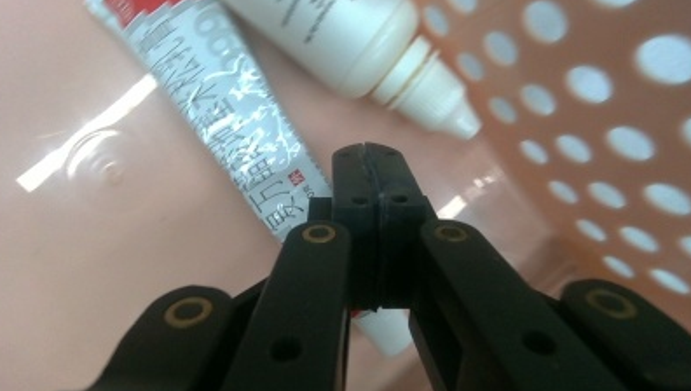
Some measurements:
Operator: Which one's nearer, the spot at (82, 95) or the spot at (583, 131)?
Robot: The spot at (583, 131)
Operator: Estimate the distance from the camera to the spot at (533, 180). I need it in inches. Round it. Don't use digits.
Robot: Five inches
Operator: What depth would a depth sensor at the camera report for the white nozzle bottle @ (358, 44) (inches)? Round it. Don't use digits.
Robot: Four inches
